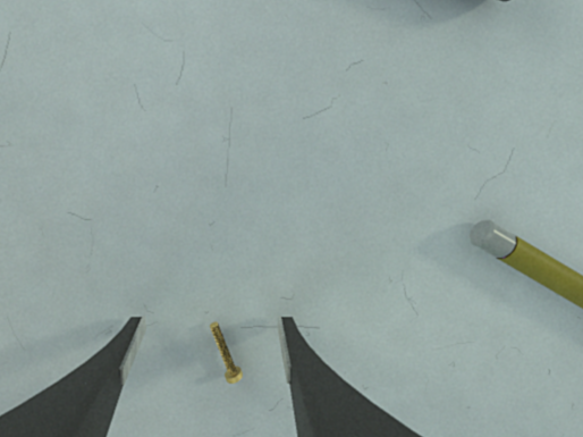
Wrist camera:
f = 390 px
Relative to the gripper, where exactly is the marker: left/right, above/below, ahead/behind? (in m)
right: 0.130 metres; up: 0.026 metres; back: 0.007 metres

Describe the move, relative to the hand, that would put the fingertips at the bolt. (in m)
right: 0.006 metres; down: 0.015 metres; back: 0.002 metres

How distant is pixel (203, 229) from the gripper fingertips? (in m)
0.039 metres

